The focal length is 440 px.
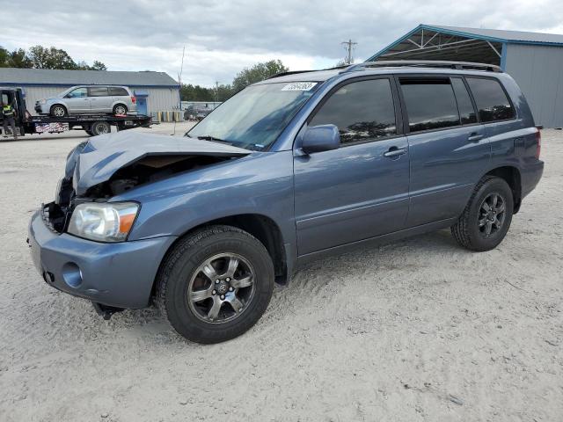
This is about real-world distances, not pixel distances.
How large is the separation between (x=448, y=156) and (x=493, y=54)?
2463cm

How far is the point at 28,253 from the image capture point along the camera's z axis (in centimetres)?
464

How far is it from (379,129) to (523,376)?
6.55 ft

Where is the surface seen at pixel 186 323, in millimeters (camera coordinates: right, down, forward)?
(-594, 705, 2756)

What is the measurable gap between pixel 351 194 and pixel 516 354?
150cm

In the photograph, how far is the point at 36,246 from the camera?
2812mm

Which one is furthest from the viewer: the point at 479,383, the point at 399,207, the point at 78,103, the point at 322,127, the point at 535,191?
the point at 78,103

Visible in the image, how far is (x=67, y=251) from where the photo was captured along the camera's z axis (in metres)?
2.57

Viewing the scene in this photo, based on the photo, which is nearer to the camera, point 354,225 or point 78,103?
point 354,225

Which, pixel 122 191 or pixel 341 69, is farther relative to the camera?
pixel 341 69

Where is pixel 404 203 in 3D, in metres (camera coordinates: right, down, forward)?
(1.02, -0.06, 3.64)

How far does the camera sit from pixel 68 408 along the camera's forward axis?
7.71 ft

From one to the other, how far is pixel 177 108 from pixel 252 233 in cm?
4407

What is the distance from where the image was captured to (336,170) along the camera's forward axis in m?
3.21

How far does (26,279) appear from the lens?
400 centimetres

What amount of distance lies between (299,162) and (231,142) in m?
0.67

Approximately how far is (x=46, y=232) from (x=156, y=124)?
3270 centimetres

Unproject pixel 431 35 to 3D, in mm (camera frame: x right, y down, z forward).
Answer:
(7631, -8928, 22312)

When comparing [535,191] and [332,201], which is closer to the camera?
[332,201]

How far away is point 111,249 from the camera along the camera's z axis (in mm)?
2502

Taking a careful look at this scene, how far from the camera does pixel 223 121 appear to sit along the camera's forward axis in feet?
13.0

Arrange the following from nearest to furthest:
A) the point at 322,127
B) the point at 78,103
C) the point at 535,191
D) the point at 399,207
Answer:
1. the point at 322,127
2. the point at 399,207
3. the point at 535,191
4. the point at 78,103

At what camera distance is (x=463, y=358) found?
270 cm
